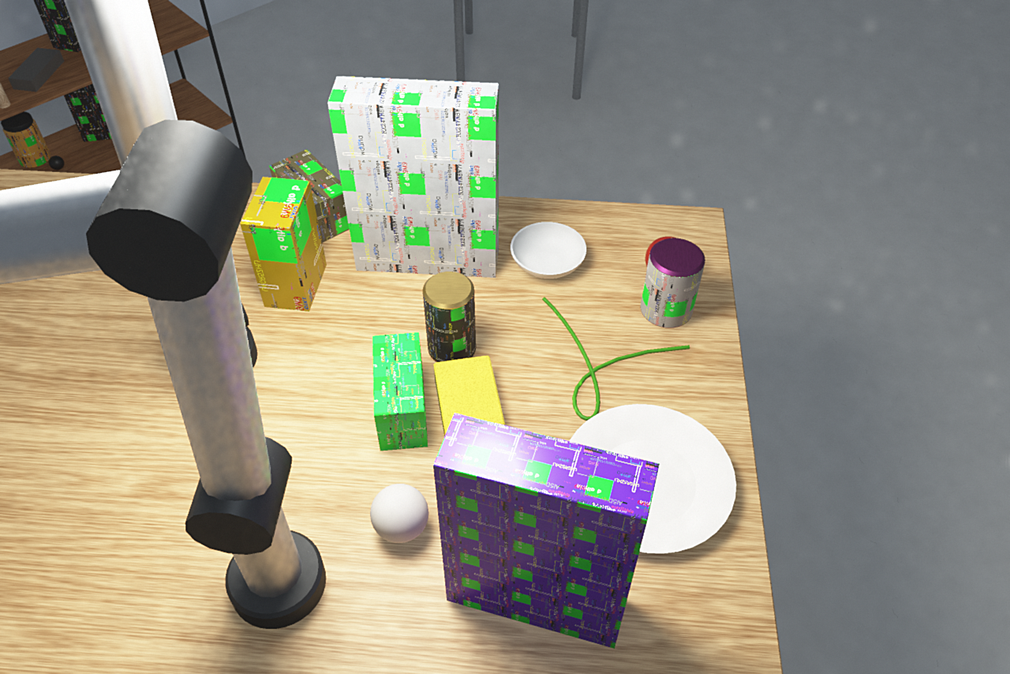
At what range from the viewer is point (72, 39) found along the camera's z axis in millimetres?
2120

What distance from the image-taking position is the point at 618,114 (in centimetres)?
287.7

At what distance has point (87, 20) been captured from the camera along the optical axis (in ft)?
2.40

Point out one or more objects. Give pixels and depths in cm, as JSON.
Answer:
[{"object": "ball", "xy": [399, 513], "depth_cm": 98.7}, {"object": "box", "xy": [419, 174], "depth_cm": 117.4}]

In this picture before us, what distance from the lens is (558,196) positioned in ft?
8.56

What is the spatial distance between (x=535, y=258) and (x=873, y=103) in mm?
2074

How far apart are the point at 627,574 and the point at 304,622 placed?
37.4 centimetres

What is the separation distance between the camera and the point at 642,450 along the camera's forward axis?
1.11m

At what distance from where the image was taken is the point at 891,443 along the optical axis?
2.05 m

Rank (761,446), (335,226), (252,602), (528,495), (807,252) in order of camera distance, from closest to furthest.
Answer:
1. (528,495)
2. (252,602)
3. (335,226)
4. (761,446)
5. (807,252)

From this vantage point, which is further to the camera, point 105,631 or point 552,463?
point 105,631

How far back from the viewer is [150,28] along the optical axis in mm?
773

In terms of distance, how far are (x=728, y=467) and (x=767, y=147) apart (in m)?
1.92

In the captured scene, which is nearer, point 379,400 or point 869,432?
point 379,400

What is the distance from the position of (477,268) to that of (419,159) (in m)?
0.21

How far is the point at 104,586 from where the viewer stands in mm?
995

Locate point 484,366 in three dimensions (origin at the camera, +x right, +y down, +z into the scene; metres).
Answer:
(-0.026, 0.038, 1.158)

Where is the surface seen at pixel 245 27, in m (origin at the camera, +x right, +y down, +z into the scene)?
(-0.933, -1.115, 3.205)
